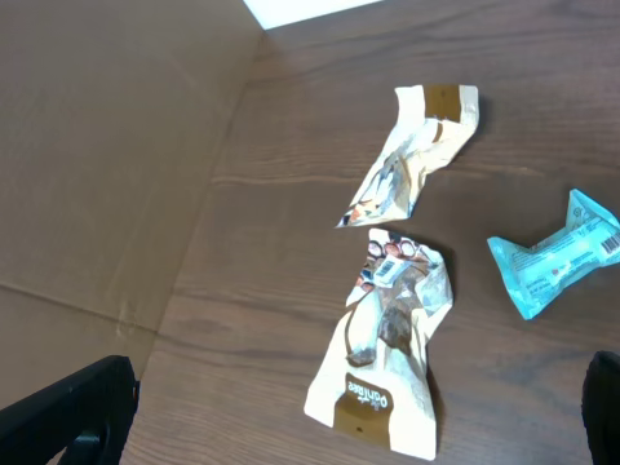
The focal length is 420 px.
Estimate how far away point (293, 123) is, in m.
0.678
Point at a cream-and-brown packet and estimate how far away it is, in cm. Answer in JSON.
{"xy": [438, 116], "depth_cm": 49.3}
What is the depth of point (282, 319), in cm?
53.9
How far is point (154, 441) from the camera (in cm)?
55.2
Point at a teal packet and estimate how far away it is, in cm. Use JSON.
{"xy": [590, 246], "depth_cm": 37.7}
